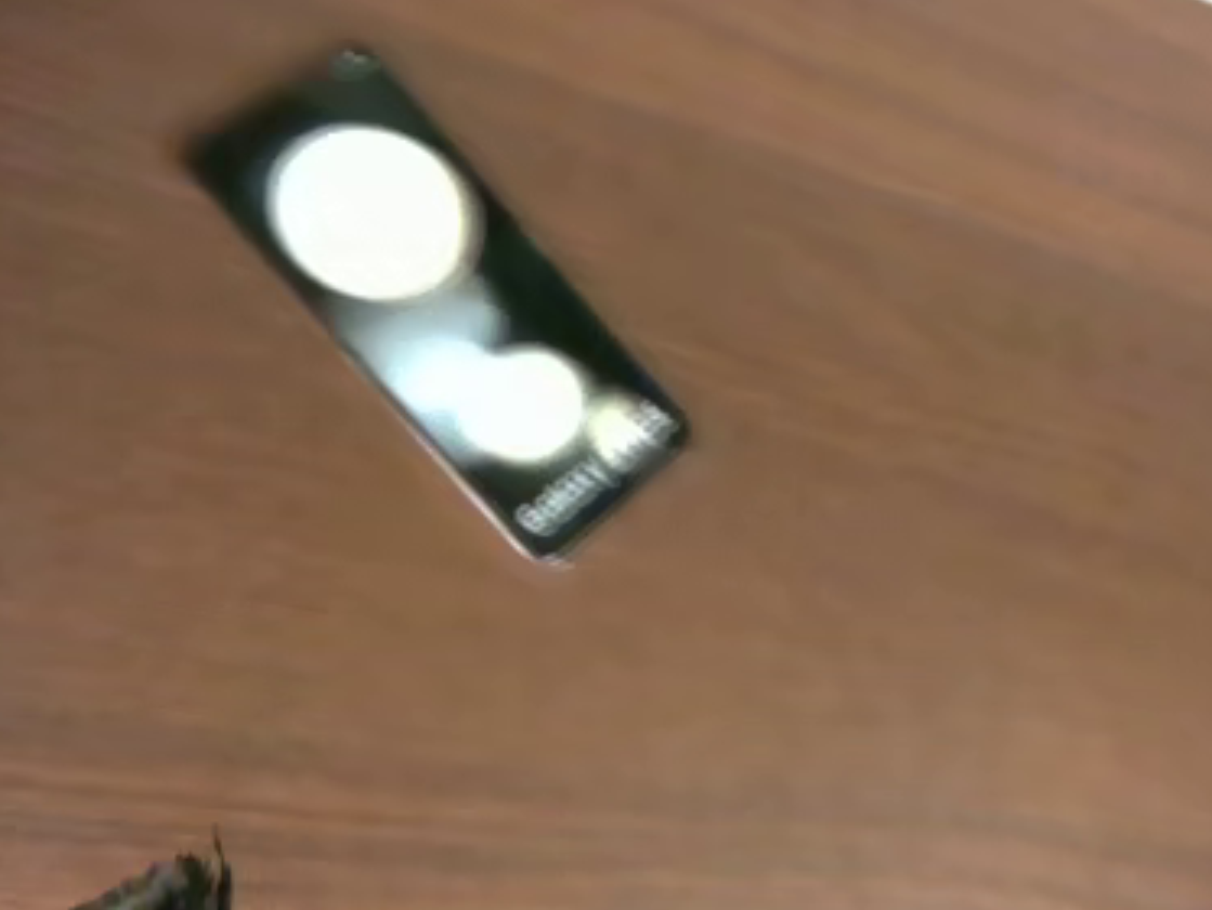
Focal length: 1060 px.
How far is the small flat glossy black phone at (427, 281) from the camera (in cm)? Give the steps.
Actual size ≈ 17.1 cm
Endpoints: (263, 89), (617, 505)
Size in the image = √((617 − 263)² + (505 − 89)²) = 546 px
Distance = focal length × actual size / size in the image = 1060 × 17.1 / 546 = 33.2 cm
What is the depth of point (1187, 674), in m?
0.412
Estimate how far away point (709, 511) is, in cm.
35.7
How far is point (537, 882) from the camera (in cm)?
31.9
